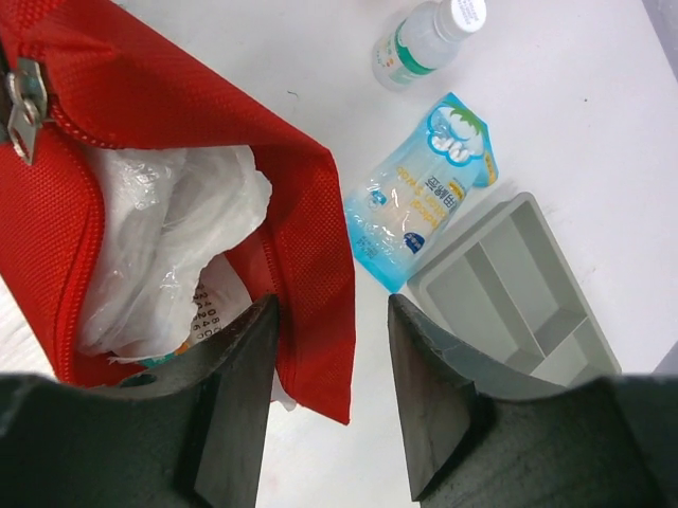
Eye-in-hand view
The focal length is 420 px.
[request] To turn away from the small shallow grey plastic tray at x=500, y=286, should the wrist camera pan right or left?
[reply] Left
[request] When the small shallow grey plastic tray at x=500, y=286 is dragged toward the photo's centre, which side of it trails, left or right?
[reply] Right
